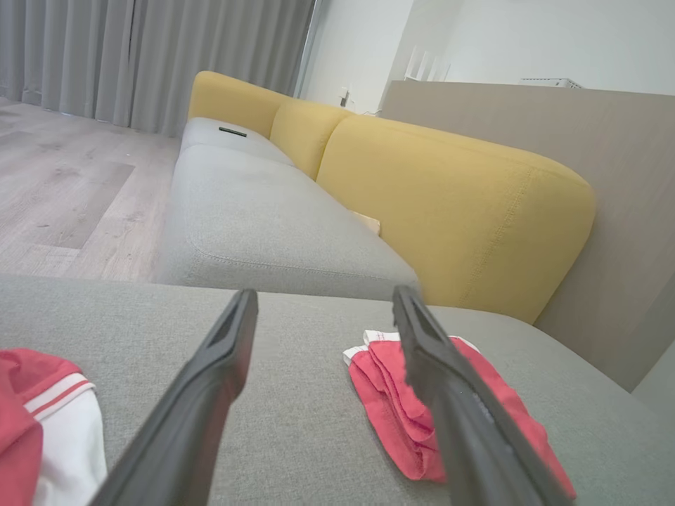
Of the point at x=355, y=128 and the point at x=127, y=116, the one in front from the camera's view is the point at x=355, y=128.
The range from the camera to the point at x=337, y=410 is 0.3 meters.
The z-distance from the camera to the point at x=306, y=74 is 3.3 meters.
Seen from the camera, the point at x=349, y=220 lies at a depth of 1.0 meters.
Along the camera's viewing axis, the point at x=84, y=156 is 2.0 meters out.
Measured point to point, the point at x=355, y=128 and the point at x=622, y=352 are 1.2 meters apart.
